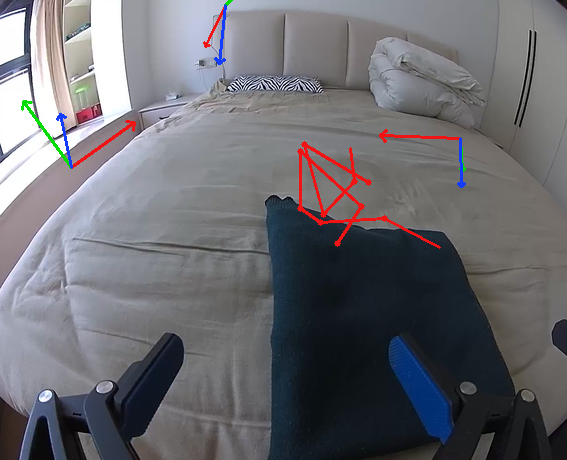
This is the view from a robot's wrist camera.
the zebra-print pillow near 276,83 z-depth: 145 centimeters
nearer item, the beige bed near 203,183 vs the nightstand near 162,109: The beige bed
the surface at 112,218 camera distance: 36 centimeters
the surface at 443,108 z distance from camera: 114 centimeters
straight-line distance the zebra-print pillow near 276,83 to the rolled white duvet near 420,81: 88 centimeters
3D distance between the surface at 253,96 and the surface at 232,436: 146 centimeters
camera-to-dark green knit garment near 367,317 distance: 19 centimeters
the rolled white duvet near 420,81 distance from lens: 107 centimeters
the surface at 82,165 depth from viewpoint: 112 centimeters
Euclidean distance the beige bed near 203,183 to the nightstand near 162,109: 164 centimeters
